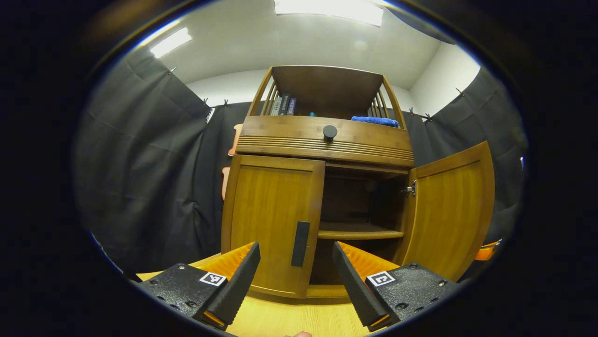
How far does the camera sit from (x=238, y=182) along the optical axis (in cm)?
36.6

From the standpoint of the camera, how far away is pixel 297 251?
1.015ft

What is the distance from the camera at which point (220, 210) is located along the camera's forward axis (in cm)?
87.4

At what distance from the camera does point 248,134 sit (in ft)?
1.31

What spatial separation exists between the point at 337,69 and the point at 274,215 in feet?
2.36

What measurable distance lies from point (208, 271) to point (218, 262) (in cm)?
1.6

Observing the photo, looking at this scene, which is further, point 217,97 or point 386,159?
point 217,97

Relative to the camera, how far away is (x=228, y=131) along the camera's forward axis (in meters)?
1.00

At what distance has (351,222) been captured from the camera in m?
0.65

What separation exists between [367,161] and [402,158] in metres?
0.12

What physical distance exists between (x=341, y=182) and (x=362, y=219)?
0.24m

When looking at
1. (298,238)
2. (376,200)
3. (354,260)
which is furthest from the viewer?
(376,200)

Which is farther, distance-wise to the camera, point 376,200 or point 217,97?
point 217,97

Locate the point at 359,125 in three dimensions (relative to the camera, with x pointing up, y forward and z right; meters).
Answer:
(0.152, 0.386, 0.178)

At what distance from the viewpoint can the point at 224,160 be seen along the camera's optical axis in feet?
3.03

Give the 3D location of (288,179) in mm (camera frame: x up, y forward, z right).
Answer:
(-23, 360, -22)

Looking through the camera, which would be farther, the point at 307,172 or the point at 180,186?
the point at 180,186

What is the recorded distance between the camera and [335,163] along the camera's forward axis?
379 millimetres

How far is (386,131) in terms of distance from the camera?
1.235ft

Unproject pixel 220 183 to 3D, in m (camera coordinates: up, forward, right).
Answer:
(-0.089, 0.908, -0.520)

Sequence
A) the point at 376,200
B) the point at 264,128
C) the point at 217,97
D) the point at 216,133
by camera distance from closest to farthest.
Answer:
the point at 264,128, the point at 376,200, the point at 216,133, the point at 217,97

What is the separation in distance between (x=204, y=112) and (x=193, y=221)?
1029 millimetres

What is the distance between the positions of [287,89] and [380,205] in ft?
2.62
